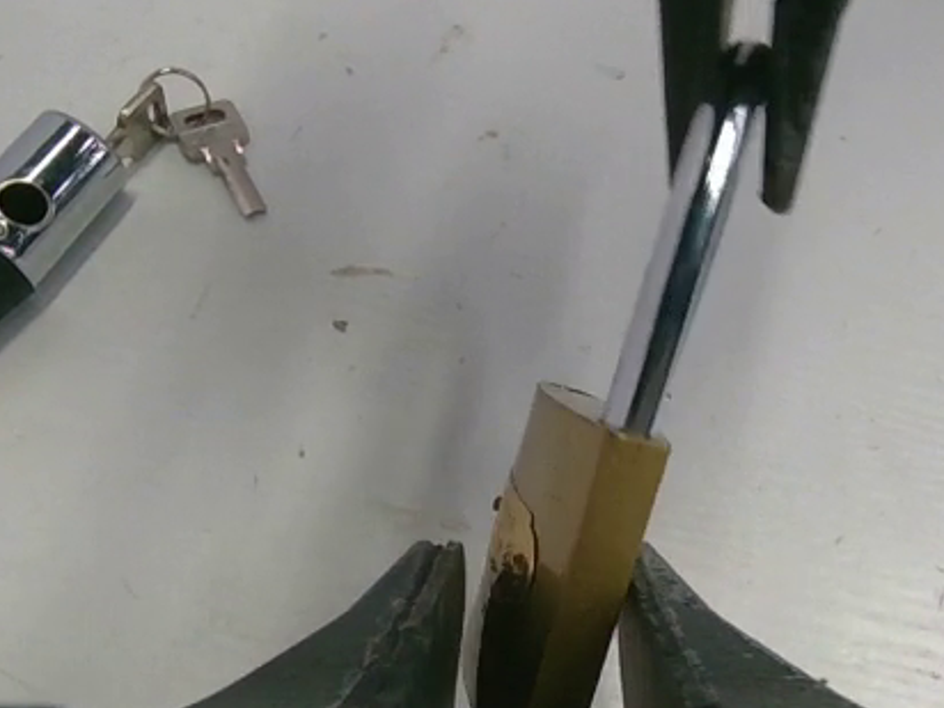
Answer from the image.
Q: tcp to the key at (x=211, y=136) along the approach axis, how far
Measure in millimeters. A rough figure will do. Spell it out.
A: one hundred thirty-nine millimetres
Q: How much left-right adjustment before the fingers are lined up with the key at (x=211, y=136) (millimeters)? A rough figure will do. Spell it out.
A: left: ninety millimetres
